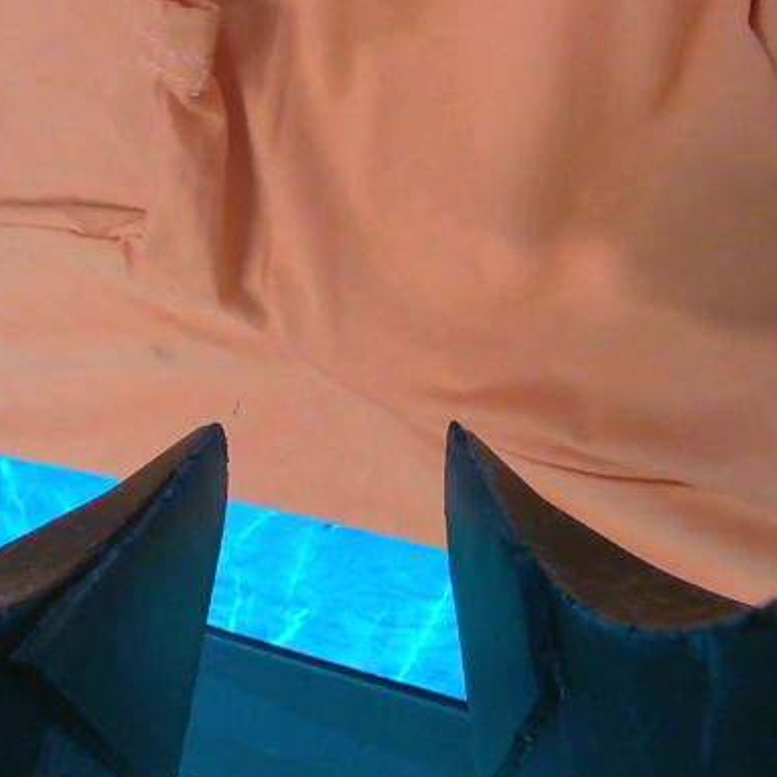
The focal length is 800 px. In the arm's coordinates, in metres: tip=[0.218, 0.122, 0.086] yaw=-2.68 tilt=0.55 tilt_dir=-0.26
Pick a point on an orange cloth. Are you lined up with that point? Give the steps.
Orange cloth: pixel (581, 161)
Where the gripper would land: (465, 282)
Gap right in the image ≈ 0.026 m
Gap up in the image ≈ 0.036 m
Image right, in the arm's axes = (cos(yaw), sin(yaw)) = (cos(-2.68), sin(-2.68)) = (-0.895, -0.445)
Image up, in the arm's axes = (-sin(yaw), cos(yaw)) = (0.445, -0.895)
Move = gap right × image right + gap up × image up = 0.026 × (-0.895, -0.445) + 0.036 × (0.445, -0.895) = (-0.007, -0.044) m
New position = tip + move = (0.218, 0.122) + (-0.007, -0.044) = (0.211, 0.078) m
Length of the move = √((-0.007)² + (-0.044)²) = 0.045 m
Lined up (within 0.02 m)? 0.045 ≥ 0.02, so no
